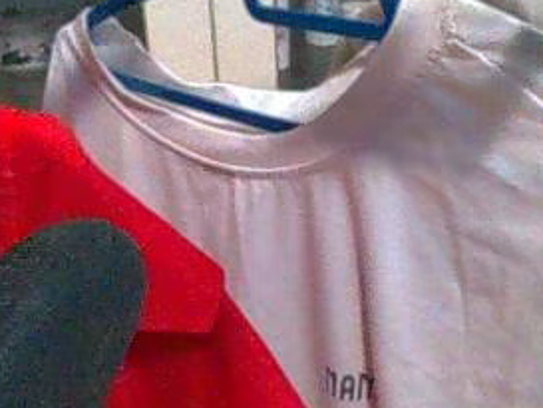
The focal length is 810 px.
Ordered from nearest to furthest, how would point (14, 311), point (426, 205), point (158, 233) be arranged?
point (14, 311) → point (158, 233) → point (426, 205)

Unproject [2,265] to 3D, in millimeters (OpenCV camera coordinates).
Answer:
(-28, 6, 86)

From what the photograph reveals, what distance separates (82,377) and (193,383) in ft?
0.715

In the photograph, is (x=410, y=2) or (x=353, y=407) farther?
(x=353, y=407)

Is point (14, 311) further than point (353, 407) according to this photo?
No

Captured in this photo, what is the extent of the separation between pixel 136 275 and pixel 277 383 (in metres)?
0.192

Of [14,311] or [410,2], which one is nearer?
[14,311]

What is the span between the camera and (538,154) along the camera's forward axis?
0.308 m

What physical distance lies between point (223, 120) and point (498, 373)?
174mm

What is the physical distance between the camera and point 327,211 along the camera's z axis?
0.365m

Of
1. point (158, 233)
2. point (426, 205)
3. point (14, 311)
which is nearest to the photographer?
point (14, 311)

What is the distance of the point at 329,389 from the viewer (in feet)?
1.293

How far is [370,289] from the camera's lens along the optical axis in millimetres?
365

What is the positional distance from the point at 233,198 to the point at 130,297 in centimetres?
28.7

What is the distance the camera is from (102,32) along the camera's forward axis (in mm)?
429

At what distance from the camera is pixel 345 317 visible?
0.378 metres

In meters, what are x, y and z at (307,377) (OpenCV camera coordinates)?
(0.017, 0.086, 0.400)

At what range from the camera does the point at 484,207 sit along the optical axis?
328mm

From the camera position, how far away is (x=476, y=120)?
0.315m

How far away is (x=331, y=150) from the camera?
1.159 feet

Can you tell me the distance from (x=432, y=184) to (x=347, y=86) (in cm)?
5.8

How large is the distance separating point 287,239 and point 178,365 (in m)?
0.104

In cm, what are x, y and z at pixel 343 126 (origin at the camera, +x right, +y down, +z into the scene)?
(3.0, -3.3, 34.5)
